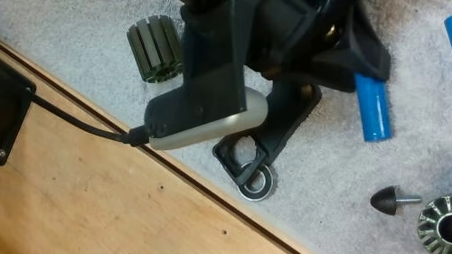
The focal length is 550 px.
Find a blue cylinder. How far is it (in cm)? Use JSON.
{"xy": [374, 108], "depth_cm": 37.1}
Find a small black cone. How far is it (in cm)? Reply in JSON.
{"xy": [389, 200], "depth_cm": 36.5}
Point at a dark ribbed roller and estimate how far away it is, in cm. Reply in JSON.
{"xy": [155, 49], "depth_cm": 43.4}
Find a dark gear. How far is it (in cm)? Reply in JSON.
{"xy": [449, 229], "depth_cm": 32.6}
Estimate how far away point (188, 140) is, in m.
0.299
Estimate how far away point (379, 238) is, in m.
0.381
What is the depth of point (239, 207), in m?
0.436
